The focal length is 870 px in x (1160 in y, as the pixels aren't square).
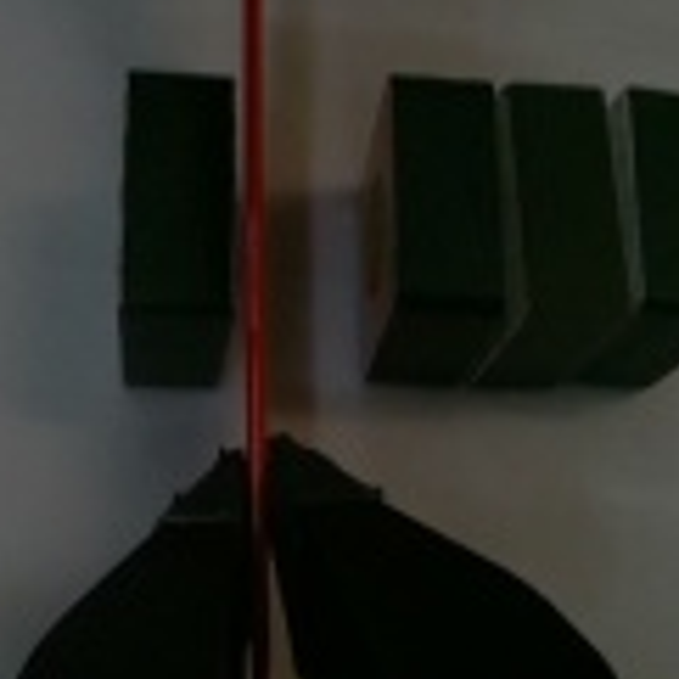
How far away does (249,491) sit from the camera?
4.94 inches

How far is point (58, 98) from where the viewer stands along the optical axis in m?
0.185

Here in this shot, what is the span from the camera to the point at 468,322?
0.518 feet

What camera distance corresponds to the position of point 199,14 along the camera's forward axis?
197 millimetres

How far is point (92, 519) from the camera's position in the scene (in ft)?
0.537

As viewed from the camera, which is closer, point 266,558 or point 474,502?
point 266,558

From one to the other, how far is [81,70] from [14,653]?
3.73 inches

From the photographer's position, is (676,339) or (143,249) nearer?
(143,249)

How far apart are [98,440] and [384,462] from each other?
58 millimetres

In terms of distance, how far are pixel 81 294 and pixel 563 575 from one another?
4.23 inches

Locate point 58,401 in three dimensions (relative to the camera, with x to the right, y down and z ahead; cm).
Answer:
(-5.6, 0.9, 16.8)

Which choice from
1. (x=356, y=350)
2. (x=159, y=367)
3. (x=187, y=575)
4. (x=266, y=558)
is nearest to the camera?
(x=187, y=575)

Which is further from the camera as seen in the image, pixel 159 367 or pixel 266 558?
pixel 159 367

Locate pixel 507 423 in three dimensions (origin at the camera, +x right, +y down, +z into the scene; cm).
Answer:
(3.5, 1.3, 18.6)

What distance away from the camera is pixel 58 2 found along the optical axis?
0.191m

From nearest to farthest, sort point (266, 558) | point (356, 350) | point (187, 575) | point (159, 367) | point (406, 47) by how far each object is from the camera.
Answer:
point (187, 575) < point (266, 558) < point (159, 367) < point (356, 350) < point (406, 47)

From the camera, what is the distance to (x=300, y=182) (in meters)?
0.191

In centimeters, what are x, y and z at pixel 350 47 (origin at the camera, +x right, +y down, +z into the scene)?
(0.2, -5.1, 20.2)

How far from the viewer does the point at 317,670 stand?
0.117 meters

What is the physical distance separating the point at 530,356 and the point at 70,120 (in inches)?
4.07

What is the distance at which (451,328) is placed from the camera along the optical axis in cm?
16.0

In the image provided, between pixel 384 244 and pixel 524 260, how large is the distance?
25 mm

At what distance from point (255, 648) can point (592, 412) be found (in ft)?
0.312
